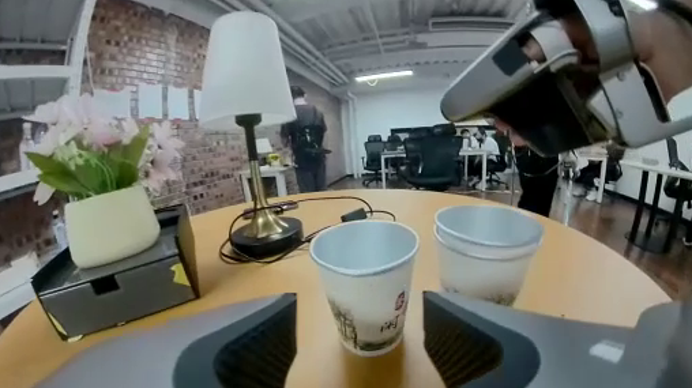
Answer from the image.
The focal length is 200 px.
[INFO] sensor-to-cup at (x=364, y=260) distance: 6.5 inches
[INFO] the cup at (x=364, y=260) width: 2.0 inches
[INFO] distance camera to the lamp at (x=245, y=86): 9.2 inches
